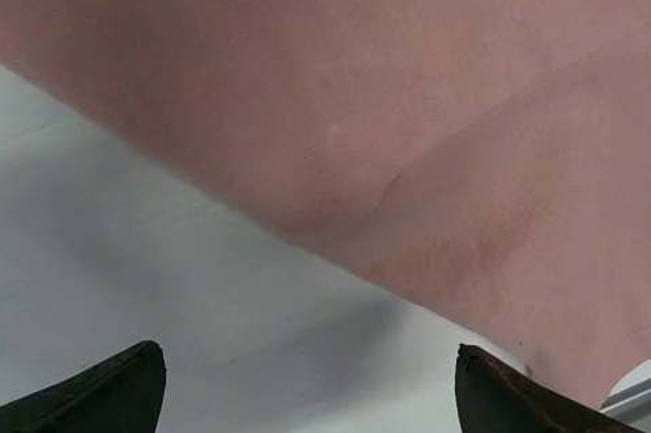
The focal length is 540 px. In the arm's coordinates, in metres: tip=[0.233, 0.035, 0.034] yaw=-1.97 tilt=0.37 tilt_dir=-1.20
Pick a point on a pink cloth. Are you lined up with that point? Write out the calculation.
Pink cloth: at (531, 145)
Spot straight below the gripper: (289, 303)
Gap right in the image ≈ 0.072 m
Gap up in the image ≈ 0.046 m
Image right, in the arm's axes = (cos(yaw), sin(yaw)) = (cos(-1.97), sin(-1.97)) = (-0.389, -0.921)
Image up, in the arm's axes = (-sin(yaw), cos(yaw)) = (0.921, -0.389)
Move = gap right × image right + gap up × image up = 0.072 × (-0.389, -0.921) + 0.046 × (0.921, -0.389) = (0.014, -0.084) m
Target = tip + move = (0.233, 0.035) + (0.014, -0.084) = (0.247, -0.049) m
Length of the move = √(0.014² + (-0.084)²) = 0.085 m
Lined up (within 0.02 m)? 0.085 ≥ 0.02, so no
